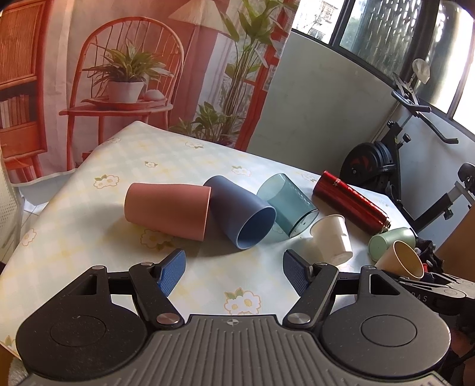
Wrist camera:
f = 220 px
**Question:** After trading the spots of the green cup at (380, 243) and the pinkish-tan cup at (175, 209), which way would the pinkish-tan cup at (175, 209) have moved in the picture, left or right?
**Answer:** right

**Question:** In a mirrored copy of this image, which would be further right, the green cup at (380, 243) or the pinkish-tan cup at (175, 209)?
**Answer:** the pinkish-tan cup

